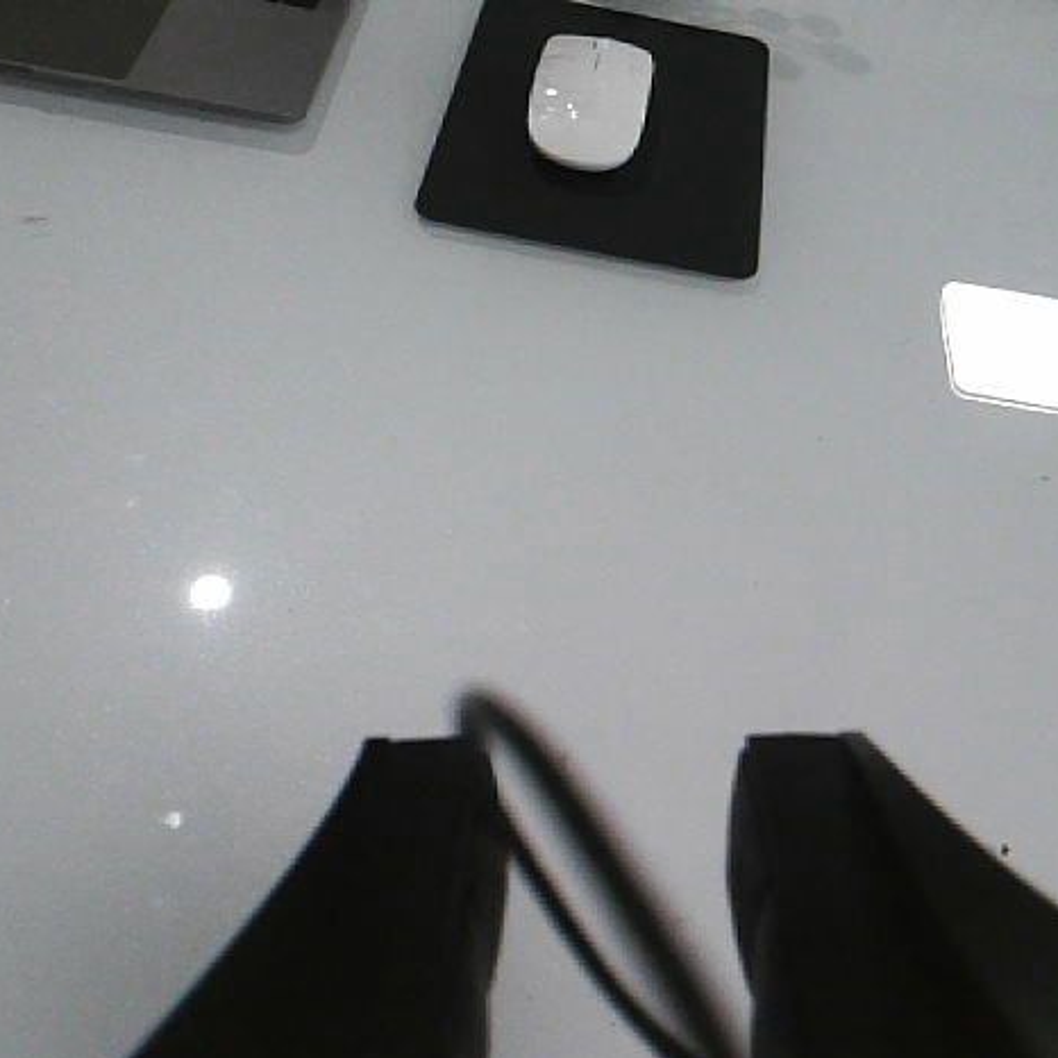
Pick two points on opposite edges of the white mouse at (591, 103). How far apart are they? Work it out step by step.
Real size: about 5.9 cm
Edge pixels: (530, 94), (646, 112)
Apparent size = sqrt((646 - 530)^2 + (112 - 94)^2) = 117 px
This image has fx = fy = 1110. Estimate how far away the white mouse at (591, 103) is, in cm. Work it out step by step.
Depth = focal length * real size / apparent size = 1110 * 5.9 / 117 = 56.0 cm
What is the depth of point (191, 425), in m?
0.434
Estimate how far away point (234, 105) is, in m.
0.538
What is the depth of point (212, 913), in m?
0.331
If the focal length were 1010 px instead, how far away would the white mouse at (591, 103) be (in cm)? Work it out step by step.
Depth = focal length * real size / apparent size = 1010 * 5.9 / 117 = 50.9 cm
